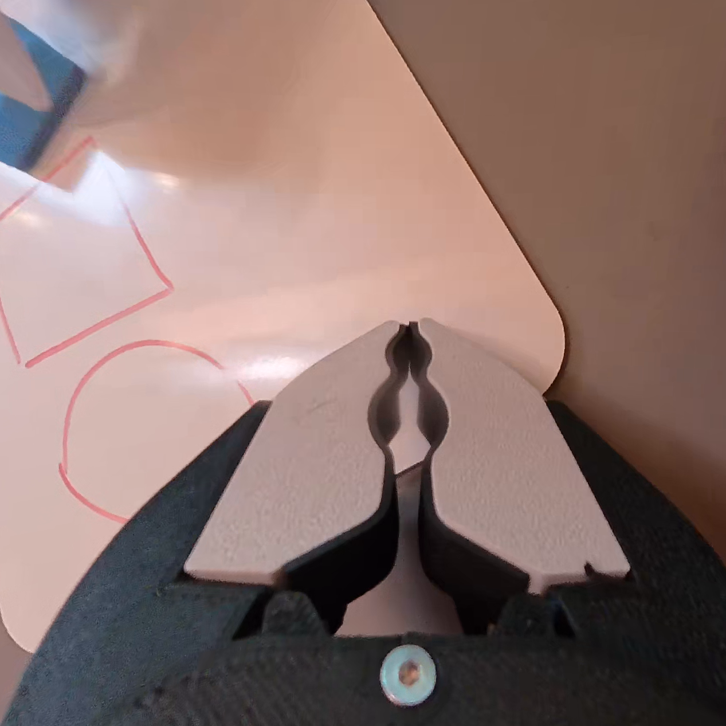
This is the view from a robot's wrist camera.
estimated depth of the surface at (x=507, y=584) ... 6.4 centimeters
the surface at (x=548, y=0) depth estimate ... 14.3 centimeters
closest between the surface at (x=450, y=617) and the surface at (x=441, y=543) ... the surface at (x=441, y=543)
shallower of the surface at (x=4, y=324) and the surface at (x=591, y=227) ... the surface at (x=591, y=227)
